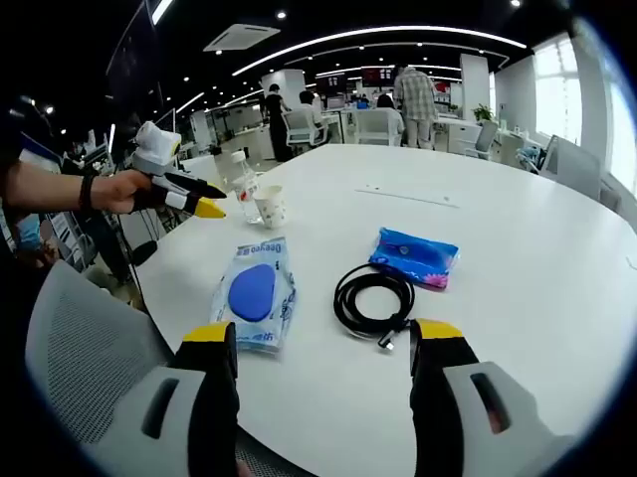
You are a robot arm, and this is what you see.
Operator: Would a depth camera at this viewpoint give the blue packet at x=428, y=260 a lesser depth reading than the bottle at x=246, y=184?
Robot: yes
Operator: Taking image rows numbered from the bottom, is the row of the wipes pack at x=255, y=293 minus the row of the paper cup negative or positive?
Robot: negative
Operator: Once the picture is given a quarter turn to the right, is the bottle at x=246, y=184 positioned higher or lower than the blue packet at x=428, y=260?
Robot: higher
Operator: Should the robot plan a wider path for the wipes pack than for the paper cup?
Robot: yes
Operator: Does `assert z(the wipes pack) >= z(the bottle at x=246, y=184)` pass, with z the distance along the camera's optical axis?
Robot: no
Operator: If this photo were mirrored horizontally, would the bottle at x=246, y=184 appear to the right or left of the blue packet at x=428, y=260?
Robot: right
